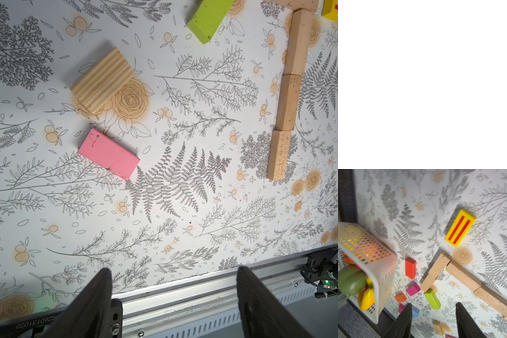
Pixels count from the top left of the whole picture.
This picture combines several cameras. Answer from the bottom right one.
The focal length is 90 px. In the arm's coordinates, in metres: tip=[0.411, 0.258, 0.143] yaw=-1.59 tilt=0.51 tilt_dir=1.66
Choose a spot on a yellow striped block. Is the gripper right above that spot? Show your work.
Yellow striped block: pixel (460, 227)
Where the gripper would land: (464, 252)
Error right in the image ≈ -0.012 m
Error up in the image ≈ 0.049 m
Image right, in the arm's axes = (cos(yaw), sin(yaw)) = (cos(-1.59), sin(-1.59)) = (-0.019, -1.000)
Image up, in the arm's axes = (-sin(yaw), cos(yaw)) = (1.000, -0.019)
Move = error right * image right + error up * image up = -0.012 * (-0.019, -1.000) + 0.049 * (1.000, -0.019) = (0.049, 0.011) m
Target = tip + move = (0.411, 0.258) + (0.049, 0.011) = (0.460, 0.269) m
Distance to move = sqrt(0.049^2 + 0.011^2) = 0.050 m
Lined up (within 0.02 m)? 0.050 >= 0.02, so no
